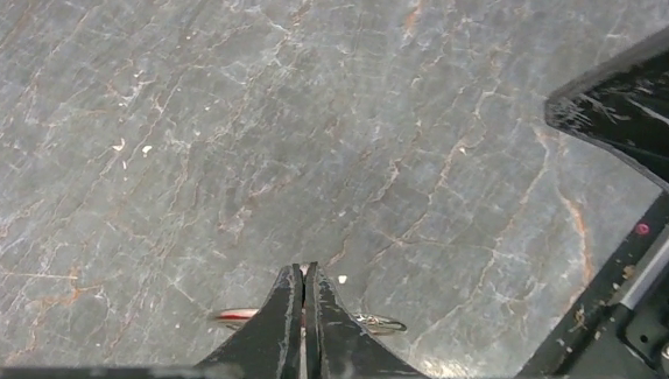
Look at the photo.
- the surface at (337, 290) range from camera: 403 millimetres
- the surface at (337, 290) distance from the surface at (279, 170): 114 millimetres
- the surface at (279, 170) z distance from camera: 435 millimetres
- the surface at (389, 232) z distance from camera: 422 millimetres
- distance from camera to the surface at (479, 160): 450 millimetres
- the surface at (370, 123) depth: 456 millimetres
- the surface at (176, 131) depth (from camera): 441 millimetres
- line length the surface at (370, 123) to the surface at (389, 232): 102 millimetres
